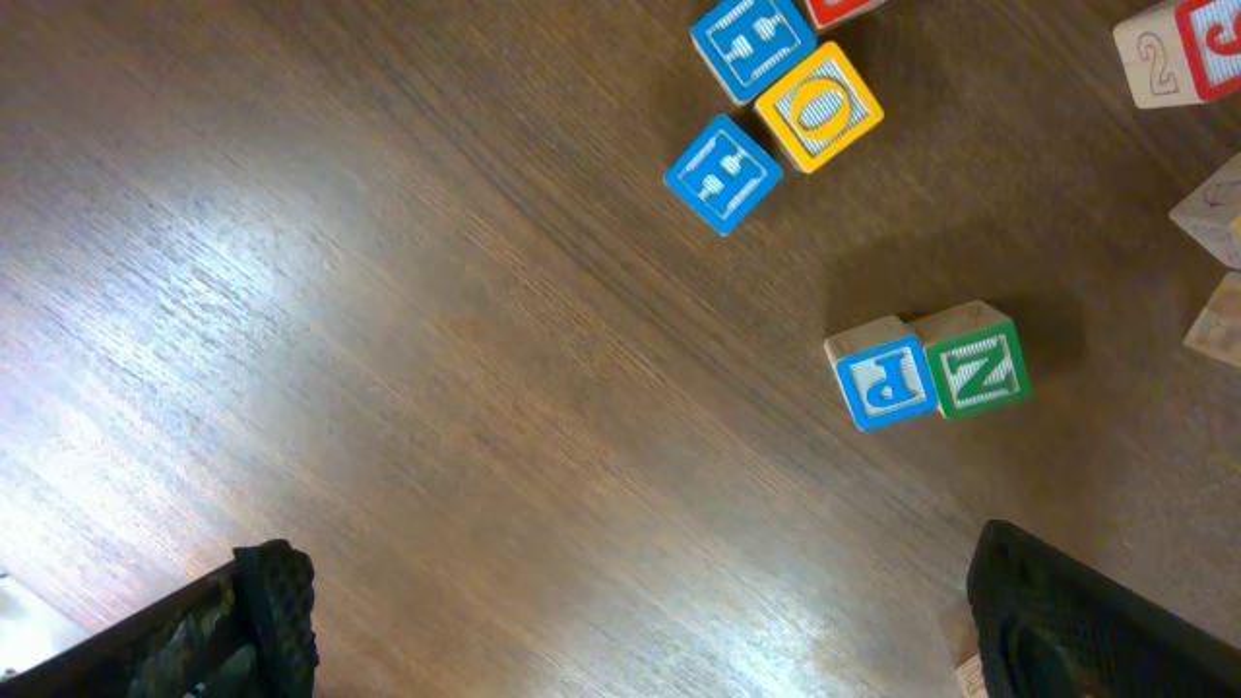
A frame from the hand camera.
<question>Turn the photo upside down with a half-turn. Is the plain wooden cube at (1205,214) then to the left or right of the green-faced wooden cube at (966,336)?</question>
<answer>Left.</answer>
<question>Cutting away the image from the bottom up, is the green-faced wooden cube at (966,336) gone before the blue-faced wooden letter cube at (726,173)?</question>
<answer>Yes.</answer>
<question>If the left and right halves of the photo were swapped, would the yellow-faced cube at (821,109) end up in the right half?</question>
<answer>No.</answer>
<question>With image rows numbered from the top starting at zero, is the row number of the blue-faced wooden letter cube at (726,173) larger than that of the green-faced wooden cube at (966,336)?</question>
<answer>No.</answer>
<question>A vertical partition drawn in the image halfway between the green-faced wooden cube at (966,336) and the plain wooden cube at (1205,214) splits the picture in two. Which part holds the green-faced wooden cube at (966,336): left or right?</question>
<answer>Left.</answer>
